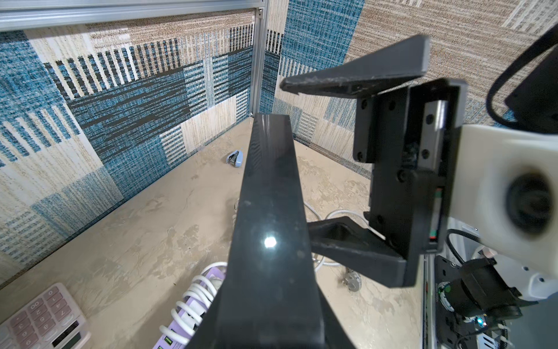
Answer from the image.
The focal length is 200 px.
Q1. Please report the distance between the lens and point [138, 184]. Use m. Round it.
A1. 0.52

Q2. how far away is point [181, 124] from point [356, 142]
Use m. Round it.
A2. 0.52

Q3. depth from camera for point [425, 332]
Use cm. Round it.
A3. 40

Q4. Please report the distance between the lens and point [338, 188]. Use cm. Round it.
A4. 63

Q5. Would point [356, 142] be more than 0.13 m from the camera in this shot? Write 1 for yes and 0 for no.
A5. 1

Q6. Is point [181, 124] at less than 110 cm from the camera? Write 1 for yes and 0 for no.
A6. 1

